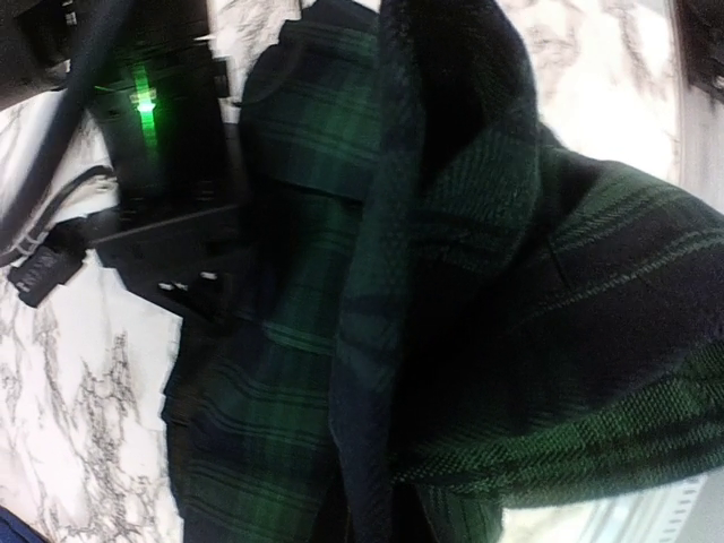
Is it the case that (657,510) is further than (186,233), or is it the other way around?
(657,510)

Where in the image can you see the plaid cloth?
[454,283]

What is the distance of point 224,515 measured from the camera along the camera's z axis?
17.5 centimetres

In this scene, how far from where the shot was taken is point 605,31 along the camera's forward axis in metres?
0.216

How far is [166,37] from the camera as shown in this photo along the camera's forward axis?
0.100m

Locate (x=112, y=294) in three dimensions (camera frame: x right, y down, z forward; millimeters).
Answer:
(-192, 12, 242)

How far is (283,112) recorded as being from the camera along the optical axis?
0.191 meters

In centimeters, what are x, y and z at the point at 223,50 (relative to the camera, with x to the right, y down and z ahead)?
(-10.7, -16.8, 23.2)

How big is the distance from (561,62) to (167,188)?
0.262 m

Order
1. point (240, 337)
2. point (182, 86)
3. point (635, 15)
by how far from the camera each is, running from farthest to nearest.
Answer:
1. point (635, 15)
2. point (240, 337)
3. point (182, 86)

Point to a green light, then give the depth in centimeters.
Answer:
[143, 106], 11.0 centimeters

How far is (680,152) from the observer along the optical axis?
0.708 ft

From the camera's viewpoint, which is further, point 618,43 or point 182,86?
point 618,43

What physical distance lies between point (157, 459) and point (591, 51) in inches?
17.93

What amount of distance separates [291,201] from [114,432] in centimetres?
24.3

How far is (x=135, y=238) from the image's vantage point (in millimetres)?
120

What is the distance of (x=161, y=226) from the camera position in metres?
0.120

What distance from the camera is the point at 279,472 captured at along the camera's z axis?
165 mm

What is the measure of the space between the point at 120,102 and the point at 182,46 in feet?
0.097
